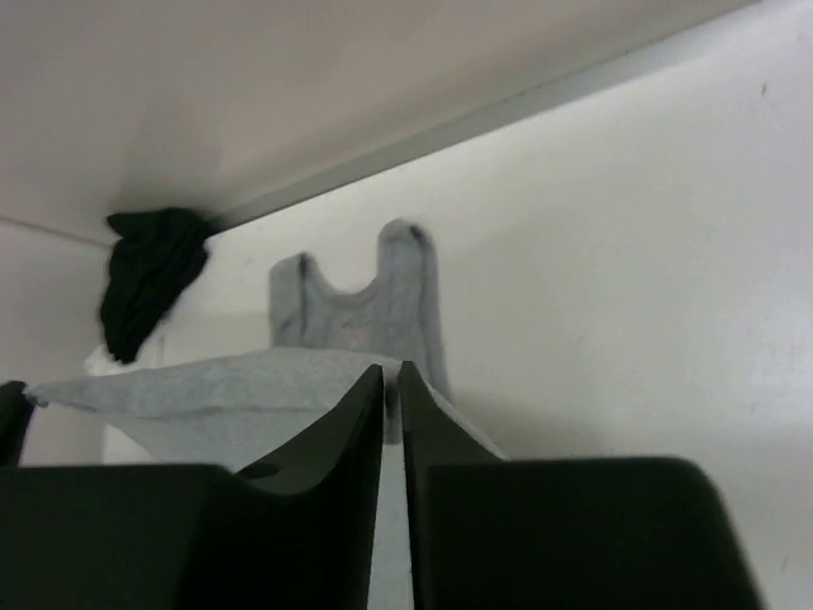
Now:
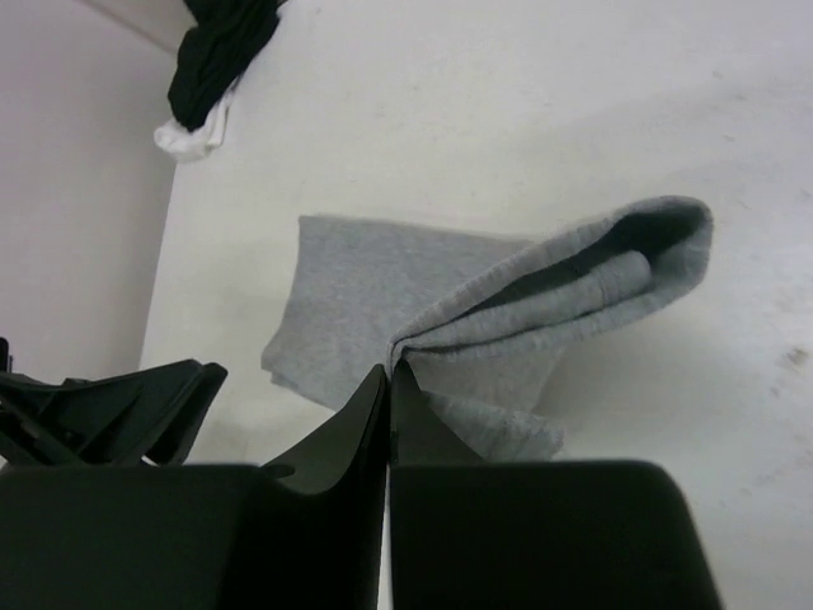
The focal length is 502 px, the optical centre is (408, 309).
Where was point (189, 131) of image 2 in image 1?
[122, 363]
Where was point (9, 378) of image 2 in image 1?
moved
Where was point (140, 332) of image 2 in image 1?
hidden
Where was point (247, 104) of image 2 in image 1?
[181, 341]
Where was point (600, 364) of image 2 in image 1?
out of view
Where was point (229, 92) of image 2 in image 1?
[162, 321]
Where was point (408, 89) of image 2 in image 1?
hidden
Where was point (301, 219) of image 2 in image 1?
hidden
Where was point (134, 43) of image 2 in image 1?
[61, 247]
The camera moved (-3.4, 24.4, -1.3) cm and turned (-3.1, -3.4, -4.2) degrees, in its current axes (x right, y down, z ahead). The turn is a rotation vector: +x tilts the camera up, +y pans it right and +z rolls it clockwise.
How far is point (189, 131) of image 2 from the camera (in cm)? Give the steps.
Same point in image 1: (122, 363)
Lens distortion: small
Without the rotation = (122, 363) rotated by (3.1, 3.4, 4.2) degrees = (159, 315)
Disparity in y = 315 - 131 = 184 px
Pixels from centre = 315 - 309 = 6 px
Depth = (focal length * move down - pixels from centre * move ahead) / disparity = (502 * 24.4 - 6 * (-1.3)) / 184 = (12248.8 - (-7.8)) / 184 = 12256.6 / 184 = 66.6 cm
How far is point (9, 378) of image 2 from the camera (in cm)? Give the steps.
Same point in image 1: it moved, so can't triangulate
Depth by eye ≈ 29.4 cm
